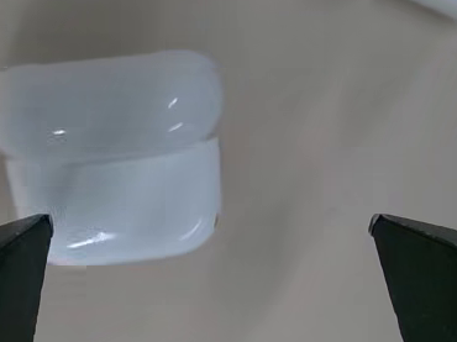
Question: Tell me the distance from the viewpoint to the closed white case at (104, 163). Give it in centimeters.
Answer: 10.0

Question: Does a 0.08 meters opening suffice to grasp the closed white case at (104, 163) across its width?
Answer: Yep.

